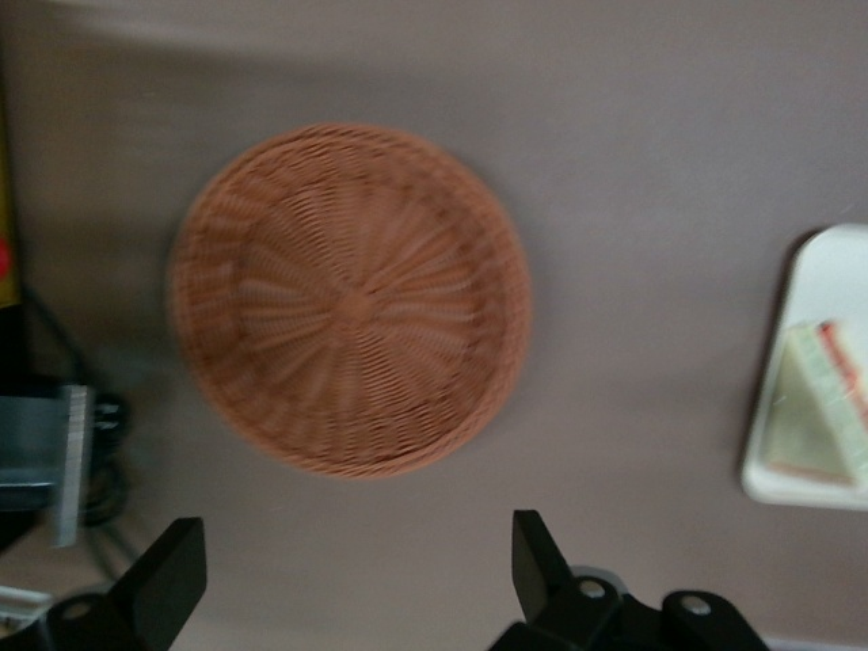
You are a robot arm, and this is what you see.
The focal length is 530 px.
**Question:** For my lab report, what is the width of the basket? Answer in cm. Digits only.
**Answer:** 29.0

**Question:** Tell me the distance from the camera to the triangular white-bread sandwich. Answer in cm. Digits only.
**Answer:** 48.6

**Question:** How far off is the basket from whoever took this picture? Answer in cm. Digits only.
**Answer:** 46.9

